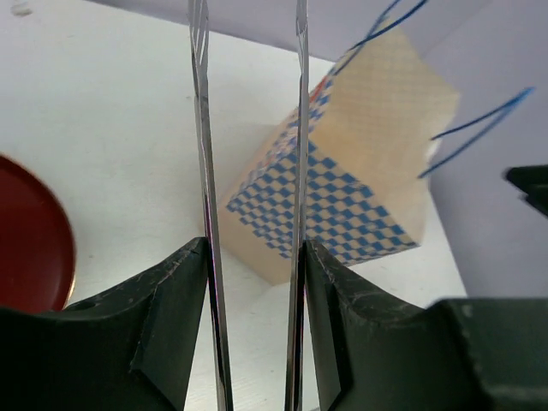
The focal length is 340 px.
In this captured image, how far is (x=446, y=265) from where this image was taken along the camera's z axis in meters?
0.77

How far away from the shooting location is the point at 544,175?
12.97 inches

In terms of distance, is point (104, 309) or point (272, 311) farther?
point (272, 311)

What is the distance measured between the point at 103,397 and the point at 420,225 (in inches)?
12.39

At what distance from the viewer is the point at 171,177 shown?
516 mm

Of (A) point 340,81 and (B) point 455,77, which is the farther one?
(B) point 455,77

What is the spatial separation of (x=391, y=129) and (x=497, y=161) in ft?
1.23

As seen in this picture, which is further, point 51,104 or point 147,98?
point 147,98

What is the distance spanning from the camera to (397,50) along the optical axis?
45.4 cm

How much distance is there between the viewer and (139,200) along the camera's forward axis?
0.48 m

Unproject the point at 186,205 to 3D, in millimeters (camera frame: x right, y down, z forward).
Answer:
(-124, -6, 512)

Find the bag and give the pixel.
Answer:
[360,171]

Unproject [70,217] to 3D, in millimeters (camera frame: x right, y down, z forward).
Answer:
(-254, 11, 429)

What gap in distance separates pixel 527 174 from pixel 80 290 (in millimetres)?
516

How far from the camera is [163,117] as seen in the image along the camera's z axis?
1.788 feet

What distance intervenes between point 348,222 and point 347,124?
0.30 metres

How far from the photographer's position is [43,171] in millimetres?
432

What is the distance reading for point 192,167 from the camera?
53.8cm
